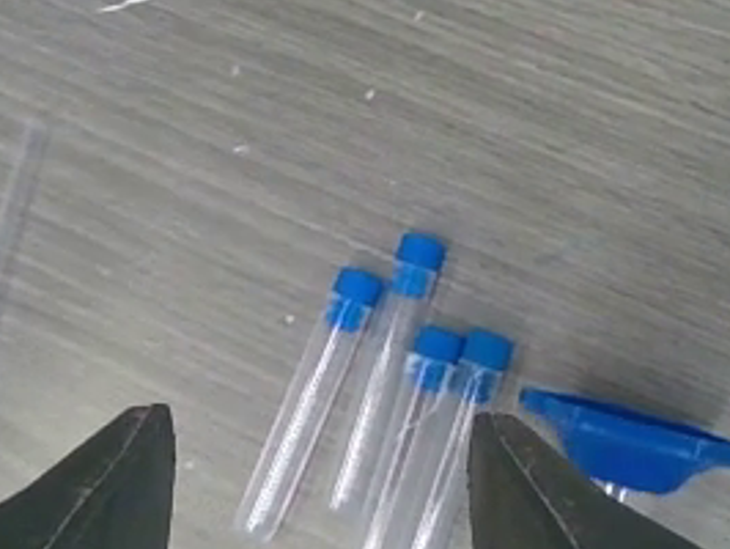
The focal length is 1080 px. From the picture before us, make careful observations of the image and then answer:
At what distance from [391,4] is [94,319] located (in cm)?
13.2

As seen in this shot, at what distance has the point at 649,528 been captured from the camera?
0.327 ft

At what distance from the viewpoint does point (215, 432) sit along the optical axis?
32.0 centimetres

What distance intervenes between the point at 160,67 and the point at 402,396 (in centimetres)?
12.8

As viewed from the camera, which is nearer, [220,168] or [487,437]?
[487,437]

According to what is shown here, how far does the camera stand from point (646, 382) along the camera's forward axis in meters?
0.297

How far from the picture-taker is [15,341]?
33.7cm

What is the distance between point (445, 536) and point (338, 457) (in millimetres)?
38

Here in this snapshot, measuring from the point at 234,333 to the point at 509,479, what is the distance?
0.705 ft

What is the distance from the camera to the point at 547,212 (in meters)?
0.308

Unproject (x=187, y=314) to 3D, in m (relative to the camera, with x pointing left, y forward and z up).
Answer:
(0.054, 0.327, -0.012)

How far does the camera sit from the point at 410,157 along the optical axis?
1.043 feet

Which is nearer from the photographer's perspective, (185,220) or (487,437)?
(487,437)

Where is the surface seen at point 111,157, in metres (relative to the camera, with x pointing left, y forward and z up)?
(0.080, 0.338, 0.036)

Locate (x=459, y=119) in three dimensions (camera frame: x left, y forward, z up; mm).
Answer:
(-27, 316, 45)

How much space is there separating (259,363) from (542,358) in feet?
0.272

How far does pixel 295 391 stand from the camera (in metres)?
0.315

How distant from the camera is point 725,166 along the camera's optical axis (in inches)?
11.80

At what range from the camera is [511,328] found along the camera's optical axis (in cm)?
30.6
